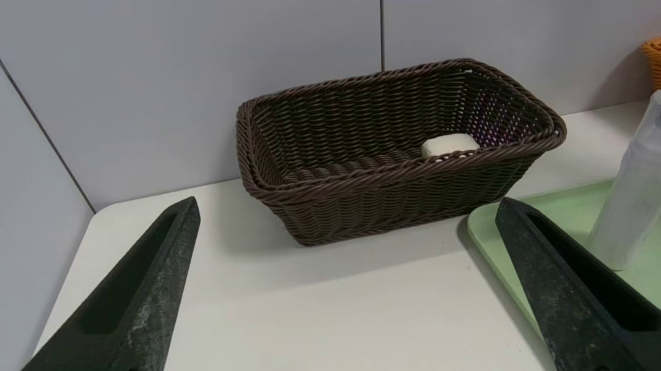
Query: What's the physical length of the dark basket at (333,135)? Give it in cm. No need to be exact. Number only.
Result: 29
Query: What is the depth value of the white soap bar at (437,143)? Give it in cm. No need to be exact. Number only.
Result: 46
Query: What is the distance between the camera and the dark basket at (333,135)? Give it in cm. No need to be exact. Number only.
Result: 50
